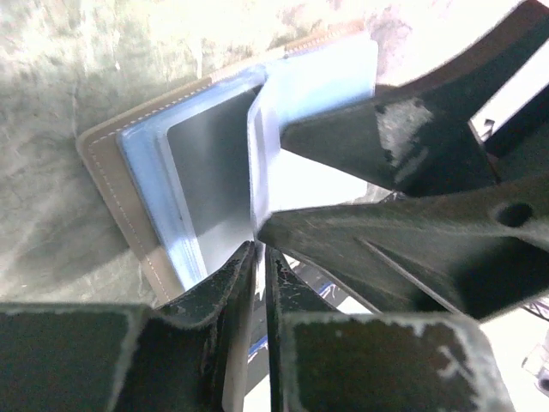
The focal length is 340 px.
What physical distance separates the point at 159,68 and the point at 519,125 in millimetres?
156

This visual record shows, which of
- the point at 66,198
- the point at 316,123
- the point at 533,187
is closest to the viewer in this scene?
the point at 533,187

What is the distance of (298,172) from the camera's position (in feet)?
0.65

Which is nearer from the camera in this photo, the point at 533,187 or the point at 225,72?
the point at 533,187

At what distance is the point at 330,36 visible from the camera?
18.7 centimetres

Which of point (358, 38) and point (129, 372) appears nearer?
point (129, 372)

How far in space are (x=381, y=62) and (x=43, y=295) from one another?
0.24 m

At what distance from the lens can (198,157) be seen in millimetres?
148

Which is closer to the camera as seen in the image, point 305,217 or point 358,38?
point 305,217

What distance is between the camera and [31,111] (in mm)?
100

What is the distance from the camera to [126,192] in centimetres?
13.4

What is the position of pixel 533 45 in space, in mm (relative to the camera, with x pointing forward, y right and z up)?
(132, 104, 65)

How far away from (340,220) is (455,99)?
88 millimetres

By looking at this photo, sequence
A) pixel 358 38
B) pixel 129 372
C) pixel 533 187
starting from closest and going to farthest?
pixel 129 372 → pixel 533 187 → pixel 358 38

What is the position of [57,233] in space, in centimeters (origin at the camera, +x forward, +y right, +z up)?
(12.0, -7.8, -0.9)

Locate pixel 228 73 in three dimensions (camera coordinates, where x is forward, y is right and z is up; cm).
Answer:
(14.7, -2.0, 5.9)

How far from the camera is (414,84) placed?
0.16 meters

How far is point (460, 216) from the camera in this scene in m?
0.10

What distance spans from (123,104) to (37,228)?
5.2 centimetres

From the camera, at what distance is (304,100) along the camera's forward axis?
169 mm

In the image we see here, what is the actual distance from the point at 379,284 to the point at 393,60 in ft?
0.62

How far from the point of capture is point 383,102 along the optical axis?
156 millimetres

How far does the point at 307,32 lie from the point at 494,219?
0.429 ft
